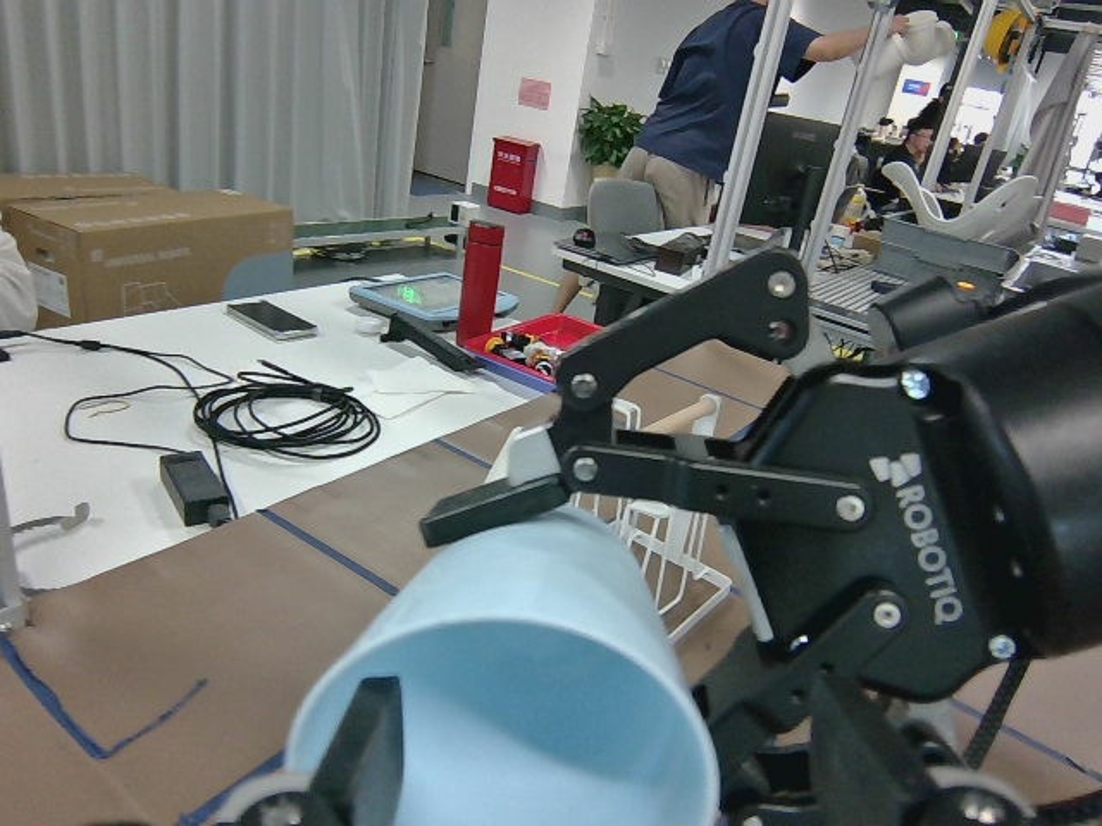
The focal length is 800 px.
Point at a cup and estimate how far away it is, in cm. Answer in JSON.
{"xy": [548, 713], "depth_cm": 18.1}
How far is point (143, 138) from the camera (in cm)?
344.9
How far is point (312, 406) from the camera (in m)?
1.104
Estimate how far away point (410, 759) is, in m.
0.170
